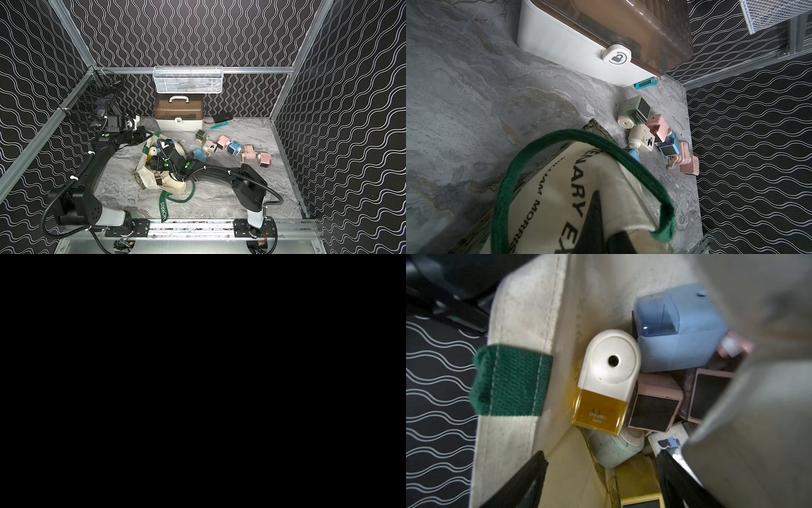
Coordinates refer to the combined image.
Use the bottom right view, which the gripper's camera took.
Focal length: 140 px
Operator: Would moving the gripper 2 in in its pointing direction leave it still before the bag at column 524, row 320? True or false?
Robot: false
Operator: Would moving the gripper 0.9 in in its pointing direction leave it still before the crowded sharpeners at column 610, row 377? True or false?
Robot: true
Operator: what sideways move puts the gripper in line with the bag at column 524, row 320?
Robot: 45 mm to the left
